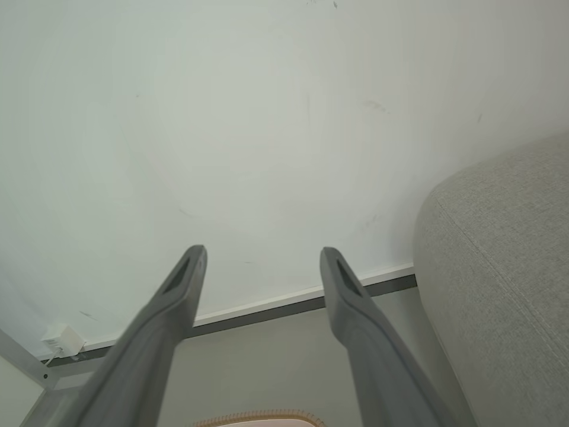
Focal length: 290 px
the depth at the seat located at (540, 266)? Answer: ~25.5 centimeters
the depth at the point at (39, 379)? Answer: ~70.6 centimeters
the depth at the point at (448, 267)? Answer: ~35.2 centimeters
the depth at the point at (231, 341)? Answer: ~75.7 centimeters
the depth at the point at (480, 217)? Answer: ~33.9 centimeters
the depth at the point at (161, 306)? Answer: ~7.7 centimeters
